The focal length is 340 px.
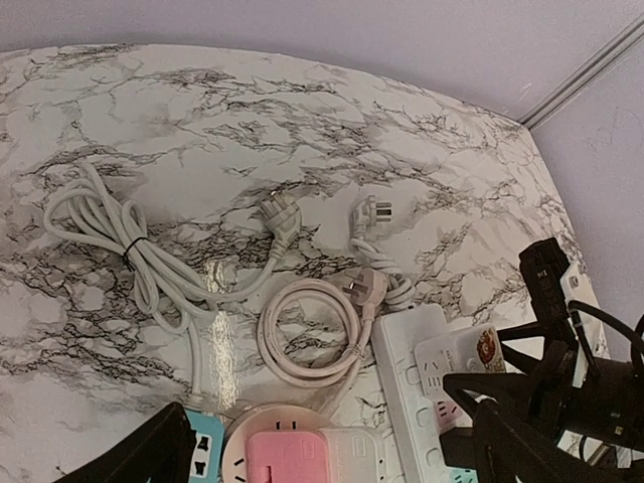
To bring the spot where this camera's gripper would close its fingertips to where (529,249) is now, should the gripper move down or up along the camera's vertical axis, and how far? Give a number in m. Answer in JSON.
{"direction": "up", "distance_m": 0.053}

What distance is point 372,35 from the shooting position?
1.459 ft

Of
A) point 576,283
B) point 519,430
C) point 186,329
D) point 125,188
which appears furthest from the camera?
point 125,188

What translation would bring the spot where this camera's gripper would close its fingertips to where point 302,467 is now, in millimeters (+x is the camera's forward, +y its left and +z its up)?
(104, 19, -95)

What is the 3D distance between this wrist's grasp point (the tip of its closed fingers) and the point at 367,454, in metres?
0.142

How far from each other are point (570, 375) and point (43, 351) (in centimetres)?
39.0

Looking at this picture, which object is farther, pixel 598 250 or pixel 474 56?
pixel 598 250

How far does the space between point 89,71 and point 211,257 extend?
29.1cm

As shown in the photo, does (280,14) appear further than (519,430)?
Yes

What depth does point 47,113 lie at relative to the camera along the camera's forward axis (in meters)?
0.266

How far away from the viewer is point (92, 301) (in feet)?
0.763

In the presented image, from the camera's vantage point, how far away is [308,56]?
464 mm

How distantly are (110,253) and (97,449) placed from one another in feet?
0.542

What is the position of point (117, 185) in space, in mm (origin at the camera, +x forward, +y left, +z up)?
(276, 200, 59)

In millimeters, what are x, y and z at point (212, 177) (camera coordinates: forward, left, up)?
(320, 115, 70)

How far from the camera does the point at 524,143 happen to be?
64.2 cm

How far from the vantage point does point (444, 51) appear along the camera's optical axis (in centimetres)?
49.0

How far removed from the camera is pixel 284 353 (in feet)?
0.929

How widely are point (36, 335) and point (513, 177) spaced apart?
71.1 centimetres

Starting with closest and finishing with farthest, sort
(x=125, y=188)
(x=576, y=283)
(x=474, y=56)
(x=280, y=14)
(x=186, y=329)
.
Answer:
1. (x=576, y=283)
2. (x=186, y=329)
3. (x=125, y=188)
4. (x=280, y=14)
5. (x=474, y=56)

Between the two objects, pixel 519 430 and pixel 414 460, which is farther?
pixel 414 460

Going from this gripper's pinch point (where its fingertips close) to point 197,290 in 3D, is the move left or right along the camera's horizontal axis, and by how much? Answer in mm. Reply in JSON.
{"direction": "left", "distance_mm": 102}

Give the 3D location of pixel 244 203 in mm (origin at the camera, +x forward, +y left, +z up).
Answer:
(323, 82, 44)

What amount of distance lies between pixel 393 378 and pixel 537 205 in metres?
0.480

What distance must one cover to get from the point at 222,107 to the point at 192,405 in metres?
0.313

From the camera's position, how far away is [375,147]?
42.8 centimetres

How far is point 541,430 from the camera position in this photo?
163mm
